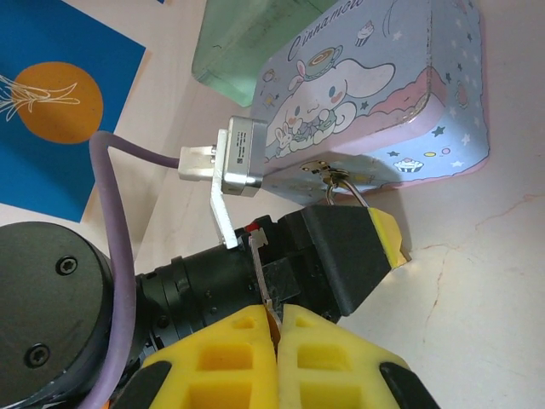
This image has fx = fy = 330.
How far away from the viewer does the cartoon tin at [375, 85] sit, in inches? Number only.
7.3
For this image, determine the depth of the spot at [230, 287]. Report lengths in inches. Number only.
6.8
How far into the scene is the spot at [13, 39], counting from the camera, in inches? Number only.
24.6
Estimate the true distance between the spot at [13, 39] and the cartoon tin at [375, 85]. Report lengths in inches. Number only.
29.2
